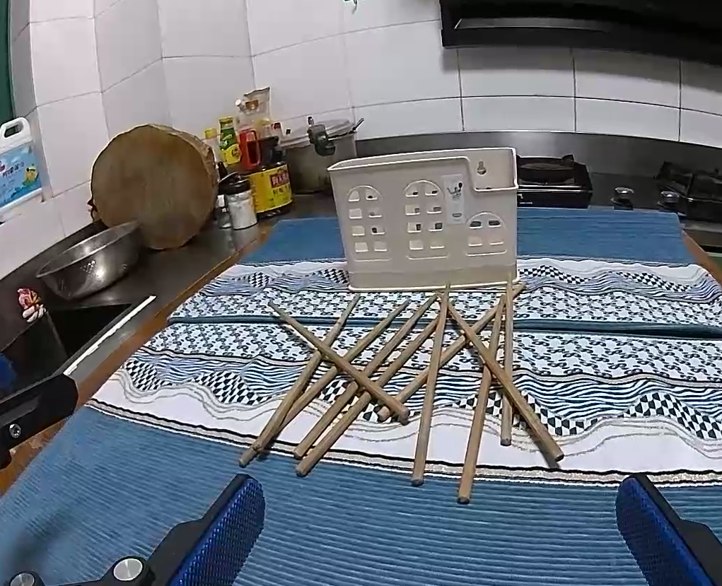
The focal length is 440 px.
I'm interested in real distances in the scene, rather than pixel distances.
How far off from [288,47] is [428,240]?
112.4 cm

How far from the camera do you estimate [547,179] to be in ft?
2.973

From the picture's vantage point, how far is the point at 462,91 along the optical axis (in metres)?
1.150

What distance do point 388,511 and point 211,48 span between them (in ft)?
4.222

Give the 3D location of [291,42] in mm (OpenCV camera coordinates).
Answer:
(-251, -806, 1223)

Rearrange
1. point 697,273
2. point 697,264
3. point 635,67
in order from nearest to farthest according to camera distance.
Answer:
point 697,273 < point 697,264 < point 635,67

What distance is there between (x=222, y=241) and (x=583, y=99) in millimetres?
1021

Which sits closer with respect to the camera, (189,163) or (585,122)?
(189,163)

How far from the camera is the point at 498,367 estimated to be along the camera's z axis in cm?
30.7

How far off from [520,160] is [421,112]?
14.21 inches

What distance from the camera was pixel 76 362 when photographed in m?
0.531

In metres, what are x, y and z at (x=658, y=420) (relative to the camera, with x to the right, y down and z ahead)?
(0.202, 0.083, 0.237)

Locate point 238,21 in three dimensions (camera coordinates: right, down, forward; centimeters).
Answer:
(-42.7, -88.1, 117.3)

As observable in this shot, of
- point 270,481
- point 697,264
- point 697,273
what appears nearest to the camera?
point 270,481

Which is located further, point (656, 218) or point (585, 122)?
point (585, 122)

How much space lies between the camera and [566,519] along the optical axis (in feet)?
0.639

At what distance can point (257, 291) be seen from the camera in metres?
0.562

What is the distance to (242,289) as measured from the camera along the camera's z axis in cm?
57.3

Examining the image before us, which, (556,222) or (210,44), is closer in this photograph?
(556,222)

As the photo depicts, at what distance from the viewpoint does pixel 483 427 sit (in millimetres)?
272

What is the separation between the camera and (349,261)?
0.490 m

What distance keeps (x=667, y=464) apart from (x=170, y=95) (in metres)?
1.193

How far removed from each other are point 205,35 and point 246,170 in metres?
0.490
